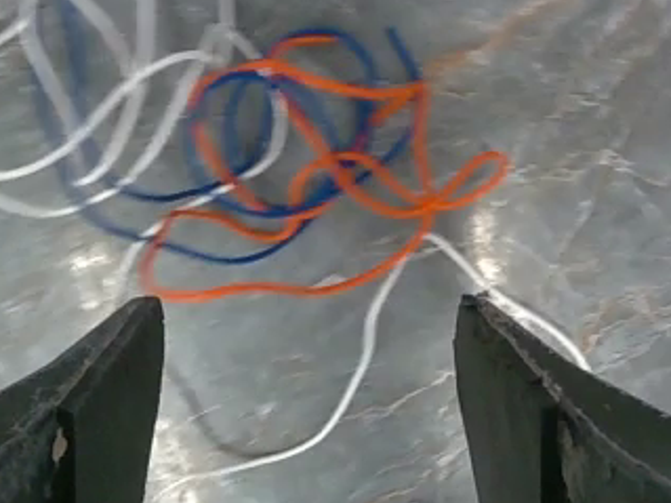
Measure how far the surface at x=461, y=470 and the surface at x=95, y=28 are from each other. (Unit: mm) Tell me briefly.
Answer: Somewhere around 166 mm.
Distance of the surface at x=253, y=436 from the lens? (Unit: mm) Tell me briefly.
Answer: 247 mm.
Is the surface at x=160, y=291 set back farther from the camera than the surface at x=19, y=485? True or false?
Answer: true
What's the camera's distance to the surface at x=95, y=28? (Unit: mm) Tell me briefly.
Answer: 230 mm, roughly.
